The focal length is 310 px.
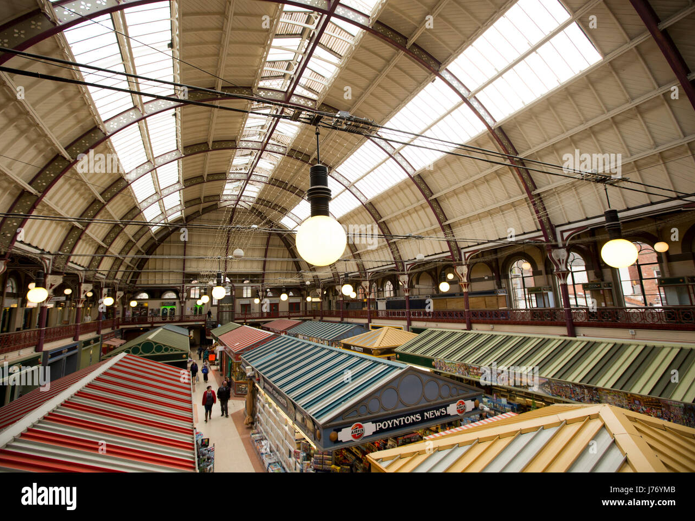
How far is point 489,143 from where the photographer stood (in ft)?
49.8

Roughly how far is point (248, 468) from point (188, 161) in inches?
702

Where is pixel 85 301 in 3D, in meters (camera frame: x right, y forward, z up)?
(-21.69, 26.02, -3.37)

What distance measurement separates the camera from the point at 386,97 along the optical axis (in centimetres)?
1561

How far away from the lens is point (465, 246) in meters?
18.3

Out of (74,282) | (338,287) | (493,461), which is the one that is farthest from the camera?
(338,287)

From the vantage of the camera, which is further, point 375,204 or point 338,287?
point 338,287

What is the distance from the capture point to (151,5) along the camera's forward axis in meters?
9.19

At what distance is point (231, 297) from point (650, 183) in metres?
37.8

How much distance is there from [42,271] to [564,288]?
2163 cm

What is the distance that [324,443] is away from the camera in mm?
5059

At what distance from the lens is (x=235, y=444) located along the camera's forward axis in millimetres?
10759

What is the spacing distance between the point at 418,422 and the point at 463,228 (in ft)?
49.6

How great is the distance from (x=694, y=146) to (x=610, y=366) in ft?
26.3

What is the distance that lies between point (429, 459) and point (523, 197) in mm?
14384

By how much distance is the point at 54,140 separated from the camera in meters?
11.0

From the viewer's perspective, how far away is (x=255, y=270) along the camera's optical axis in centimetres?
3831

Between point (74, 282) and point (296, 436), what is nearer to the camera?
point (296, 436)

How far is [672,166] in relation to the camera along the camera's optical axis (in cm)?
1097

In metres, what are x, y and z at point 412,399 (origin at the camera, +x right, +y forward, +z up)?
(1.22, 5.82, -2.58)

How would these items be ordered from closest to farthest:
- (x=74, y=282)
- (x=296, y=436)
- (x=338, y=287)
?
(x=296, y=436) < (x=74, y=282) < (x=338, y=287)

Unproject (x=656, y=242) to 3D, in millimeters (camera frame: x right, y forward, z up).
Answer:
(13701, 13856, 784)

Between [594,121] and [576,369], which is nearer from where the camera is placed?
[576,369]
